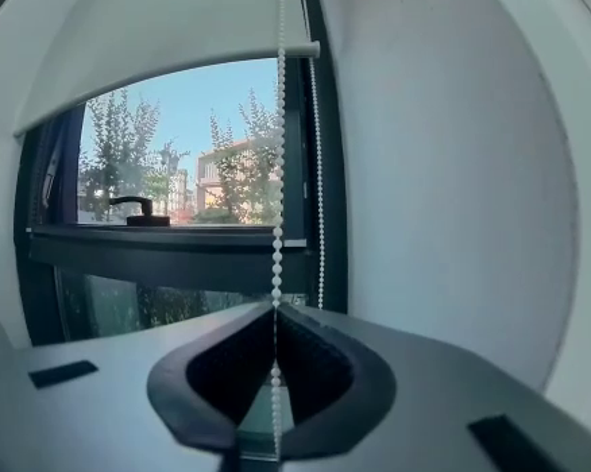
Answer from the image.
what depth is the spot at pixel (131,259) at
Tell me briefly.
The depth of the spot at pixel (131,259) is 11.7 in.
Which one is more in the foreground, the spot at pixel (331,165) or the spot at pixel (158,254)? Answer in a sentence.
Out of the spot at pixel (331,165) and the spot at pixel (158,254), closest to the camera is the spot at pixel (331,165).
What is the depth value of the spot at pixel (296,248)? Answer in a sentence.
The spot at pixel (296,248) lies at roughly 12.0 in from the camera.
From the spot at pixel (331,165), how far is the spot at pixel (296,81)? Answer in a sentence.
The spot at pixel (331,165) and the spot at pixel (296,81) are 6.7 in apart.
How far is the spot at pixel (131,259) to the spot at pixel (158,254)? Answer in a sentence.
Going straight from the spot at pixel (131,259) to the spot at pixel (158,254) covers 2.4 in.
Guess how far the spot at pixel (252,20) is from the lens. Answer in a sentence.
Along the camera's viewing axis, the spot at pixel (252,20) is 8.3 in out.
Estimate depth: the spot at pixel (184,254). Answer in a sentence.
The distance between the lens and the spot at pixel (184,254) is 11.7 in.
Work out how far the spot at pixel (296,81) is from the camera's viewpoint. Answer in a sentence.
The range from the camera to the spot at pixel (296,81) is 10.9 in.
